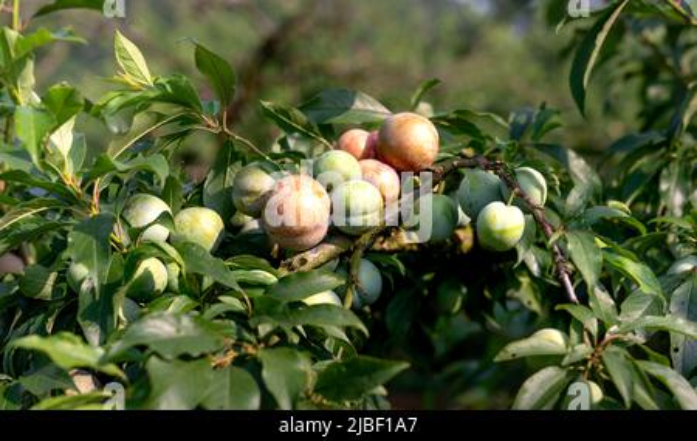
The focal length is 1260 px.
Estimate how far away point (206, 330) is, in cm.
67.2
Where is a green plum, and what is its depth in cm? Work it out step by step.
Position in the image: (199, 228)
Opposite edges: (175, 222), (222, 232)
Span in pixels = √((222 − 175)² + (232 − 222)²) = 48 px
Physical span ≈ 3.0 cm
Depth = focal length × physical span ÷ span in pixels = 1260 × 3.0 ÷ 48 = 78.8 cm
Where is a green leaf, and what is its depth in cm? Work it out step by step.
Position in the image: (96, 276)
Opposite edges: (90, 218), (98, 344)
Span in pixels = √((98 − 90)² + (344 − 218)²) = 126 px
Physical span ≈ 7.2 cm
Depth = focal length × physical span ÷ span in pixels = 1260 × 7.2 ÷ 126 = 72.0 cm
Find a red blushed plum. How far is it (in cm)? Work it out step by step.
Position in the image: (298, 212)
Opposite edges: (290, 249), (305, 175)
Span in pixels = √((305 − 290)² + (249 − 175)²) = 76 px
Physical span ≈ 4.8 cm
Depth = focal length × physical span ÷ span in pixels = 1260 × 4.8 ÷ 76 = 79.6 cm
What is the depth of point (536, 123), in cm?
98.6
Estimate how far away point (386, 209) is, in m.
0.834
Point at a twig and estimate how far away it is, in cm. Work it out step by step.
Position in the image: (439, 177)
Opposite edges: (281, 266), (544, 211)
Span in pixels = √((544 − 281)² + (266 − 211)²) = 269 px
Physical span ≈ 17.4 cm
Depth = focal length × physical span ÷ span in pixels = 1260 × 17.4 ÷ 269 = 81.5 cm
